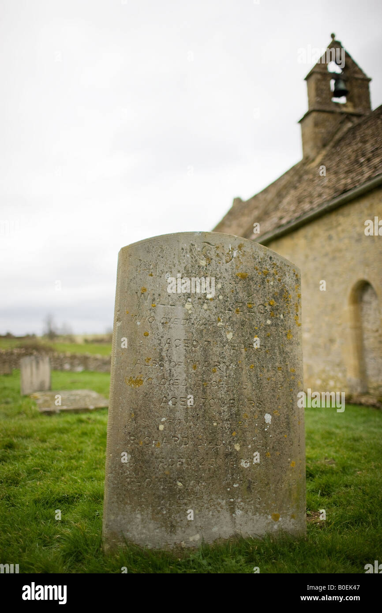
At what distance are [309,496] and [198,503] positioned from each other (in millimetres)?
1460

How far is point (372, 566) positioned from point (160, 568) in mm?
1380

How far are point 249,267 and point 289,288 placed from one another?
1.40 ft

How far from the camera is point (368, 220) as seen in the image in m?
8.84

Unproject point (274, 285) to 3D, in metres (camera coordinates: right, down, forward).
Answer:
(0.69, -0.18, 2.95)

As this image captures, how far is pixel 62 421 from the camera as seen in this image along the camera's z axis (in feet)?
19.5

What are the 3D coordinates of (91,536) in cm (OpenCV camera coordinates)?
(-72, 166, 256)

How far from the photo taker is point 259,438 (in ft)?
8.89

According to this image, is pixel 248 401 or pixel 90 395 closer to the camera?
pixel 248 401

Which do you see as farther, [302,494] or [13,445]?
[13,445]

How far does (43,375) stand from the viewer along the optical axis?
1005 centimetres

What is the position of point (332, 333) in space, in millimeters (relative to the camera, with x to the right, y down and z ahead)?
(4031, 759, 10109)

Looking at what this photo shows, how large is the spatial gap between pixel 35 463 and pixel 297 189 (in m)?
12.4

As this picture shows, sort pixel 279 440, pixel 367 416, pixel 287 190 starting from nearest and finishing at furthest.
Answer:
pixel 279 440, pixel 367 416, pixel 287 190

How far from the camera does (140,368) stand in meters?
2.58

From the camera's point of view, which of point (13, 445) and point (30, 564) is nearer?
point (30, 564)

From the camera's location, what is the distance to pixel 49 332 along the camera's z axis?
37.1m

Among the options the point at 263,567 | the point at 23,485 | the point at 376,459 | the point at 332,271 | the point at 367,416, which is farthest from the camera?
the point at 332,271

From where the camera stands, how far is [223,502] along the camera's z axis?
2.58 m

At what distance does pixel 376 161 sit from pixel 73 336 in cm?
2667

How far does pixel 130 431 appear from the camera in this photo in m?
2.52

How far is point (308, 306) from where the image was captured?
429 inches

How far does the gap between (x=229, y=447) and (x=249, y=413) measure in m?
0.29
